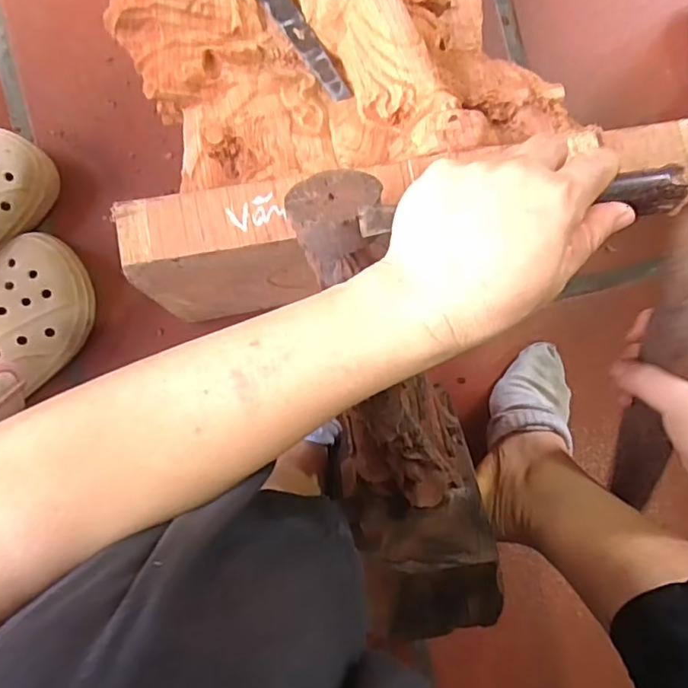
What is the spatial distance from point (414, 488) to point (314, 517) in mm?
127

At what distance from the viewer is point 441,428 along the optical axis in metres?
0.408

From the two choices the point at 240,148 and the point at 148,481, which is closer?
the point at 148,481

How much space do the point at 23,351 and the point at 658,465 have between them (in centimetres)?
52.2

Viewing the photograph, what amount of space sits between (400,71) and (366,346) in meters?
0.254

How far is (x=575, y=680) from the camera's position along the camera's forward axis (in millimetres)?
585

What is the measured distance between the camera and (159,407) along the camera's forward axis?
0.204 metres

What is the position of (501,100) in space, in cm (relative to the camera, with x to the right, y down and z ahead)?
(12.1, -18.7, 41.0)

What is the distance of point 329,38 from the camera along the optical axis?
411 mm

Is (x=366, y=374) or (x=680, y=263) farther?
(x=680, y=263)

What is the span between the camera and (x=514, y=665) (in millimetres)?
593

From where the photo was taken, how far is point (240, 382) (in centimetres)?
21.1

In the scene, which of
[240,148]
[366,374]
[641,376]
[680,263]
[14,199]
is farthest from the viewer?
[14,199]

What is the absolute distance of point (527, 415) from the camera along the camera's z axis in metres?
0.485

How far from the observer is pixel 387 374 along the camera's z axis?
23.0cm

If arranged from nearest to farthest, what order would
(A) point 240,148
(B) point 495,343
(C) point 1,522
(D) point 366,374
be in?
1. (C) point 1,522
2. (D) point 366,374
3. (A) point 240,148
4. (B) point 495,343

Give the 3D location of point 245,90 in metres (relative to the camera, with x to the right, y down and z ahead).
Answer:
(-0.074, -0.192, 0.412)

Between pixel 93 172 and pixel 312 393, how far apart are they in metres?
0.438

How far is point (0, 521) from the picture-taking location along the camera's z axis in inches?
6.83

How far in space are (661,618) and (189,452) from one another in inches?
10.71

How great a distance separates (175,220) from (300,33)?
0.198 m

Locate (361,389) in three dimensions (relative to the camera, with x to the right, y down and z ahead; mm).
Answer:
(8, 18, 227)

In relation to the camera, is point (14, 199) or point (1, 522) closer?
point (1, 522)
